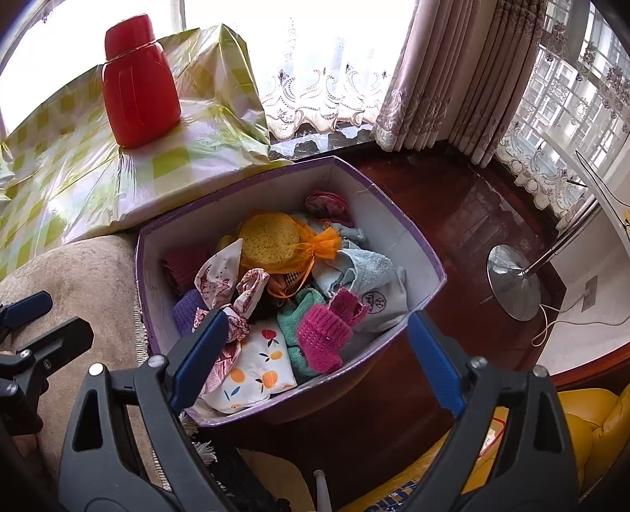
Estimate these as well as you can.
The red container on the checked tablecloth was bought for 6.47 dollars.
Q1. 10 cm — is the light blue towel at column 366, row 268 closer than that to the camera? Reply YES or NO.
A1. NO

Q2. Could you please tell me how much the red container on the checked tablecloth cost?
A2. The red container cost 6.47 dollars.

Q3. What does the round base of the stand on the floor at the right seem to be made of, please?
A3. Shiny metal

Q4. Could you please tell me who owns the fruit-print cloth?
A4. Can't tell from the photo.

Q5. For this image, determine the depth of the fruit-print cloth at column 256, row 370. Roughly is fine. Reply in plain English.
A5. Depth: 22 cm.

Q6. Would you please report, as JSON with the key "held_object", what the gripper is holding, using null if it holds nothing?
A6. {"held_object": null}

